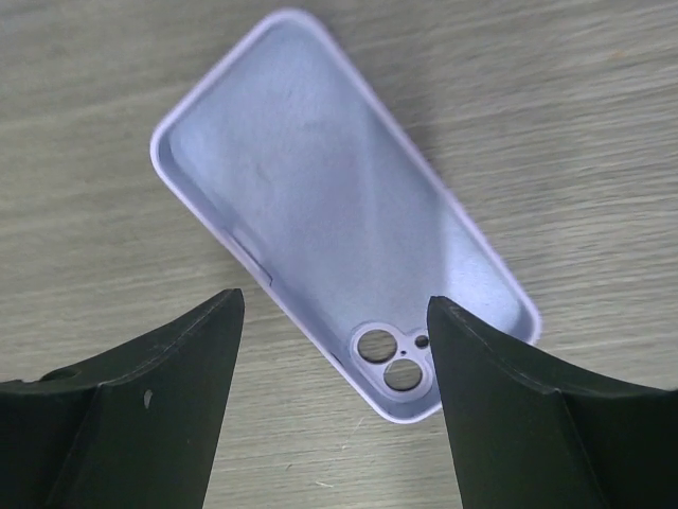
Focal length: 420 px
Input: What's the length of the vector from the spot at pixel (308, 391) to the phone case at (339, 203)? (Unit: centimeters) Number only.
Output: 8.5
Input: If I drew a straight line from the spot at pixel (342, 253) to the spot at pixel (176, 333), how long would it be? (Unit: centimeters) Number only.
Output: 7.7
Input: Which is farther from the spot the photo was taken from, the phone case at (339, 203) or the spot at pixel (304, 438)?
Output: spot at pixel (304, 438)
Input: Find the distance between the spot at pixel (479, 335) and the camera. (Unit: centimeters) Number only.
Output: 10.2
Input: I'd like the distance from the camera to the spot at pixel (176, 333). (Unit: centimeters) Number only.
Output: 10.1
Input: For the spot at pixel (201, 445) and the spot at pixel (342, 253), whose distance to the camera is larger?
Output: spot at pixel (342, 253)
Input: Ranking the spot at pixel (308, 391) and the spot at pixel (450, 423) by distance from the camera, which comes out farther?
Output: spot at pixel (308, 391)
